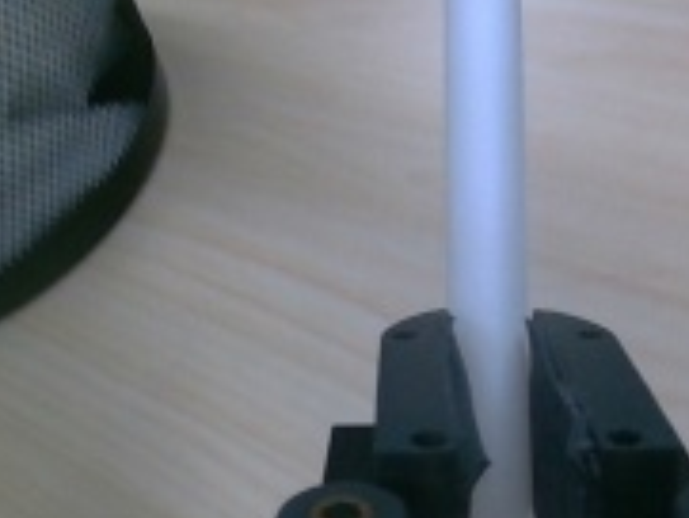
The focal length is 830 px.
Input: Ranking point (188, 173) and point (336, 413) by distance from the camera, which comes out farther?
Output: point (188, 173)
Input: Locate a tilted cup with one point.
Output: No tilted cup in this image
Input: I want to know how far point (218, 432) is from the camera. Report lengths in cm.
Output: 23.2
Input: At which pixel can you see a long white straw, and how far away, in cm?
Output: (485, 119), 10.5 cm
